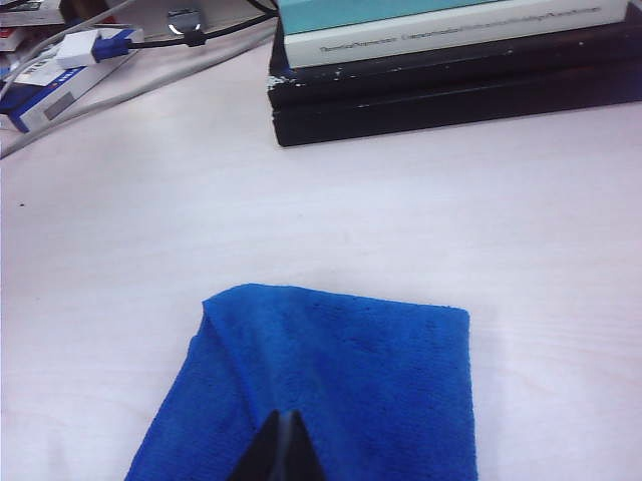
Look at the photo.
If you measured from the camera, how much farther would pixel column 50, row 113 be than pixel column 530, row 385? Answer in a sentence.
That's about 26.4 centimetres.
What's the additional depth of pixel column 7, row 42 compared with pixel column 376, row 233? Tell me briefly.
Estimated 29.9 centimetres.
please estimate depth for pixel column 305, row 323
Answer in a sentence.
I'd estimate 22.5 centimetres.
Who's farther from the camera here, pixel column 369, row 393 or pixel column 536, row 71? Answer in a sentence.
That would be pixel column 536, row 71.
how far away is pixel column 50, row 113 from pixel column 305, row 323
Answer in a sentence.
It's about 42.2 centimetres.
